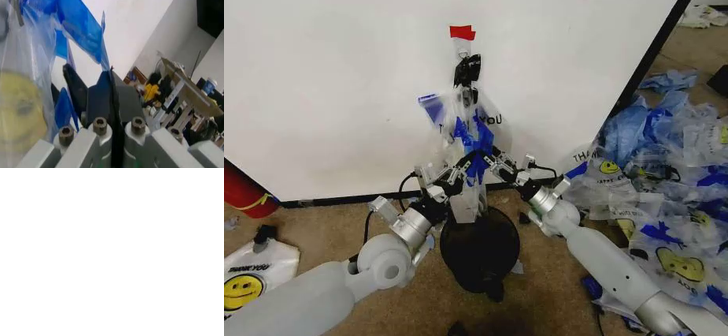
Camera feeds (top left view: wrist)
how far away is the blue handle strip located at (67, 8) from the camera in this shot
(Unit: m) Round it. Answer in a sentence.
The distance between the lens and the blue handle strip located at (67, 8) is 0.12 m.
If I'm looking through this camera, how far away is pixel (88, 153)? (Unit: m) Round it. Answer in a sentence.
The picture puts pixel (88, 153) at a depth of 0.07 m.
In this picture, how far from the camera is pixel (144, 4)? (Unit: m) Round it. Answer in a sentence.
The depth of pixel (144, 4) is 0.52 m.
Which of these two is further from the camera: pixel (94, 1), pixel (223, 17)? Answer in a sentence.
In this photo, of pixel (94, 1) and pixel (223, 17), the more distant one is pixel (223, 17).
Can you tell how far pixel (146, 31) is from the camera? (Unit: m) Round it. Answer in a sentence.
The picture puts pixel (146, 31) at a depth of 0.61 m.
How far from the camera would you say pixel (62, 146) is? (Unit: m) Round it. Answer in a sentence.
The distance from the camera to pixel (62, 146) is 0.08 m.
